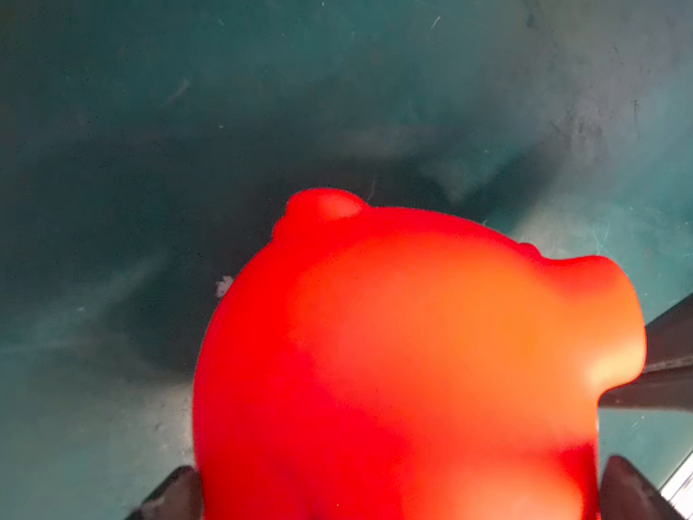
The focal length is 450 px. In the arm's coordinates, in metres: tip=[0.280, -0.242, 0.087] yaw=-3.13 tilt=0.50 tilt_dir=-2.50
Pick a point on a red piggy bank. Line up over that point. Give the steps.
Red piggy bank: pixel (411, 359)
Spot straight below the gripper: (399, 450)
Offset right in the image ~ 0.001 m
Offset up in the image ~ 0.021 m
Image right, in the arm's axes = (cos(yaw), sin(yaw)) = (cos(-3.13), sin(-3.13)) = (-1.000, -0.012)
Image up, in the arm's axes = (-sin(yaw), cos(yaw)) = (0.012, -1.000)
Move = offset right * image right + offset up * image up = 0.001 * (-1.000, -0.012) + 0.021 * (0.012, -1.000) = (-0.001, -0.021) m
Goal = tip + move = (0.280, -0.242) + (-0.001, -0.021) = (0.279, -0.263) m
Length of the move = sqrt((-0.001)**2 + (-0.021)**2) = 0.021 m
Lined up before moving (within 0.02 m)? 0.021 >= 0.02, so no
